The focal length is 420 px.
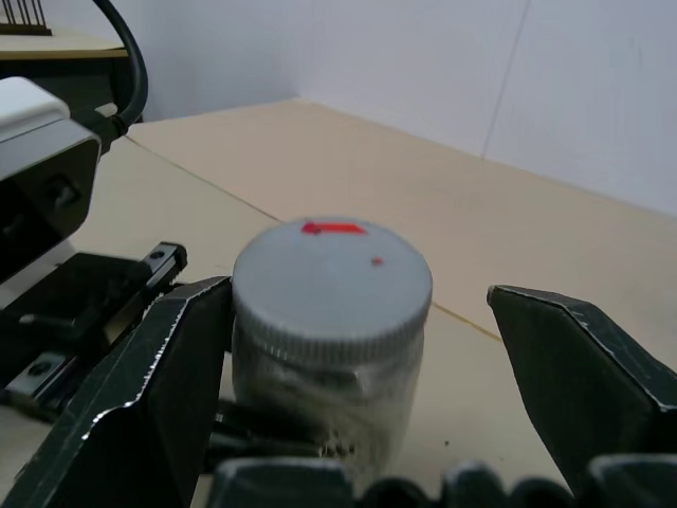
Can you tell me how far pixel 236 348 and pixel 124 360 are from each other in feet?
0.111

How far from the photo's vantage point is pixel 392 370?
98mm

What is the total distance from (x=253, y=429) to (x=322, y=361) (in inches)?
1.16

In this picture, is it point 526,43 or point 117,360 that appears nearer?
point 117,360

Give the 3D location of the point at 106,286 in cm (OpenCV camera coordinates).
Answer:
(-7.4, 1.1, 13.5)

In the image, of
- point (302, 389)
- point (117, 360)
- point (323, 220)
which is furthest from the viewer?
point (323, 220)

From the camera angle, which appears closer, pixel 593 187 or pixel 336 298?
pixel 336 298

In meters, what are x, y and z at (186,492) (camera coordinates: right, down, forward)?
(-0.024, 0.039, 0.066)

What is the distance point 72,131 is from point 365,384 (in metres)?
0.106

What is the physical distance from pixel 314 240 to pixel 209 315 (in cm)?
3.3

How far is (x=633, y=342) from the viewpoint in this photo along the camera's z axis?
6.6 centimetres

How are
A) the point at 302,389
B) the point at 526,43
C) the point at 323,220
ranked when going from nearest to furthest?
the point at 302,389 → the point at 323,220 → the point at 526,43

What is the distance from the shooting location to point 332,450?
0.097 m

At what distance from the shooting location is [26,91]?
0.112 m

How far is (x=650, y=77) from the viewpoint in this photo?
512 mm

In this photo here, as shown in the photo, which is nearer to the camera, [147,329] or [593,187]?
[147,329]

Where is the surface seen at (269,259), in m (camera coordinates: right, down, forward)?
(-0.015, 0.002, 0.096)

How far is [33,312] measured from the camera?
12.2 cm

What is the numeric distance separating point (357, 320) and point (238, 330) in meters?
0.027

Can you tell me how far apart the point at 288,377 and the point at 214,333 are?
0.056ft

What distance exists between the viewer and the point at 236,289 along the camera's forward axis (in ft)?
0.288

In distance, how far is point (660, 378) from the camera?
60mm

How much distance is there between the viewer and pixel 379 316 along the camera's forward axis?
8.4 cm
